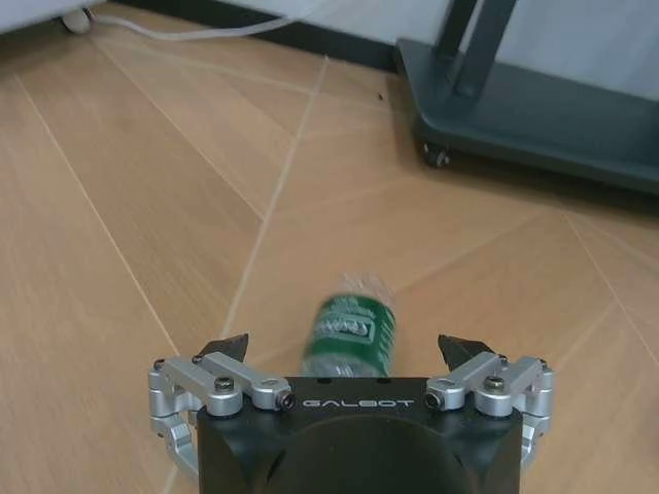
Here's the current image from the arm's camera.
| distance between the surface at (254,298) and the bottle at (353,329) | 4.4 in |
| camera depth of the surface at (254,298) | 13.4 in |
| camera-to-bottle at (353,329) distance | 10.3 in |
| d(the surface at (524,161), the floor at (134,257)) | 19.0 in |
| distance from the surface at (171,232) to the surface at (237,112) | 11.4 in |
